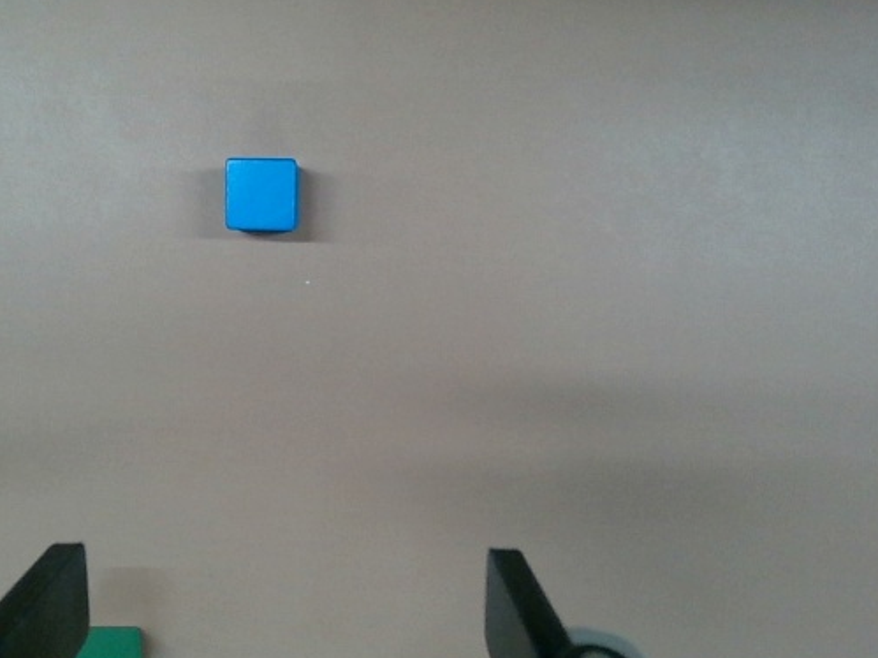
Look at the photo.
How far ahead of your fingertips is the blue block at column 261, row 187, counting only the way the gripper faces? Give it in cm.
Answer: ~32.7cm
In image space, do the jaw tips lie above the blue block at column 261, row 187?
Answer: no
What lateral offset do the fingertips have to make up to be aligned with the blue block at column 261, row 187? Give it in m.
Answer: left by 0.040m
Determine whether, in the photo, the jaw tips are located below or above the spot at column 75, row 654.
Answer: above
